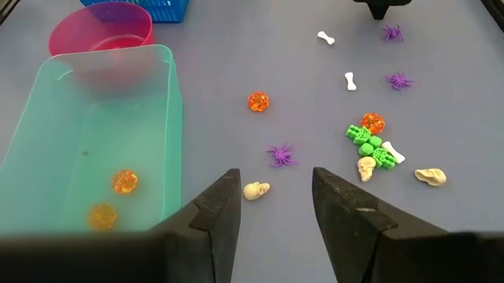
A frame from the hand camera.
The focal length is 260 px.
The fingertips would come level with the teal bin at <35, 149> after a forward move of 10.9cm.
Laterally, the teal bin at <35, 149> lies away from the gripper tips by 19.9cm to the left.
